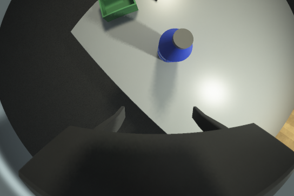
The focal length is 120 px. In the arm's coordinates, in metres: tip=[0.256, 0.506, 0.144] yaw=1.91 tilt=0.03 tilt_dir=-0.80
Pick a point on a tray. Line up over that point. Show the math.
Tray: at (117, 2)
Spot straight below the gripper: (157, 84)
Error right in the picture ≈ -0.138 m
Error up in the picture ≈ 0.281 m
Picture right, in the arm's axes = (cos(yaw), sin(yaw)) = (cos(1.91), sin(1.91)) = (-0.333, 0.943)
Picture up, in the arm's axes = (-sin(yaw), cos(yaw)) = (-0.943, -0.333)
Move = error right × picture right + error up × picture up = -0.138 × (-0.333, 0.943) + 0.281 × (-0.943, -0.333) = (-0.219, -0.224) m
Goal = tip + move = (0.256, 0.506) + (-0.219, -0.224) = (0.037, 0.282) m
Distance to move = √((-0.219)² + (-0.224)²) = 0.313 m
Lined up to begin with (within 0.02 m)? 0.313 ≥ 0.02, so no
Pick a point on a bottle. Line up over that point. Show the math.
Bottle: at (179, 41)
Spot straight below the gripper: (157, 84)
Error right in the picture ≈ 0.028 m
Error up in the picture ≈ 0.097 m
Picture right, in the arm's axes = (cos(yaw), sin(yaw)) = (cos(1.91), sin(1.91)) = (-0.333, 0.943)
Picture up, in the arm's axes = (-sin(yaw), cos(yaw)) = (-0.943, -0.333)
Move = error right × picture right + error up × picture up = 0.028 × (-0.333, 0.943) + 0.097 × (-0.943, -0.333) = (-0.101, -0.006) m
Goal = tip + move = (0.256, 0.506) + (-0.101, -0.006) = (0.155, 0.500) m
Distance to move = √((-0.101)² + (-0.006)²) = 0.101 m
Lined up to begin with (within 0.02 m)? 0.101 ≥ 0.02, so no
